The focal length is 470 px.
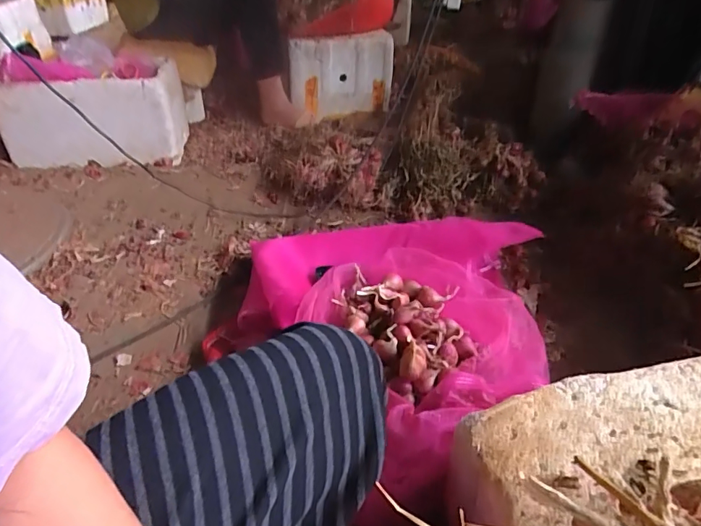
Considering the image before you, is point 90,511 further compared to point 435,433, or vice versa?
point 435,433

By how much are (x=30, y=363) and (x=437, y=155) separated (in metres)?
1.125

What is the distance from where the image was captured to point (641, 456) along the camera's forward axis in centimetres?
39.1

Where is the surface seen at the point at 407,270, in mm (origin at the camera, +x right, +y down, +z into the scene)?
(91, 13, 762)

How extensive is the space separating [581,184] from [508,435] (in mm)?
971

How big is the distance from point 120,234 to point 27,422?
0.970m

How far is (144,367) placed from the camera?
2.819 ft

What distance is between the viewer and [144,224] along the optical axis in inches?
46.81

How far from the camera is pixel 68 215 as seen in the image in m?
1.238

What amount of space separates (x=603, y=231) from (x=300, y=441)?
868 millimetres

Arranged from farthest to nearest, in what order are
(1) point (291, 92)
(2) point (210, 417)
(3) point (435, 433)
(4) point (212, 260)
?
(1) point (291, 92), (4) point (212, 260), (3) point (435, 433), (2) point (210, 417)

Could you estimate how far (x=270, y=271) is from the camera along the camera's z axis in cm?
92.0

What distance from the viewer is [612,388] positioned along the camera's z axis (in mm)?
446

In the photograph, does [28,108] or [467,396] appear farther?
[28,108]

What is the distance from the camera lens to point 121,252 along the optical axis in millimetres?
1099

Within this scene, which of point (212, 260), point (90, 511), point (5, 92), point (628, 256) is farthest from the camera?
point (5, 92)

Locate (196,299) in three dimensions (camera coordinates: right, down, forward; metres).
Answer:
(-0.329, 0.079, 1.004)

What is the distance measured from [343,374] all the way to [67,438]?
232 millimetres

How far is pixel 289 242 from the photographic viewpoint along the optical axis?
3.322 feet

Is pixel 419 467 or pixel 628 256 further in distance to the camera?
pixel 628 256

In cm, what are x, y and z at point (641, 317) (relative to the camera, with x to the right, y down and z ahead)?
(53.8, 10.0, 89.8)

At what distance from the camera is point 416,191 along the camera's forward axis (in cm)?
128.4

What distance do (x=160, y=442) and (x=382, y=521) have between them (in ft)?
1.073
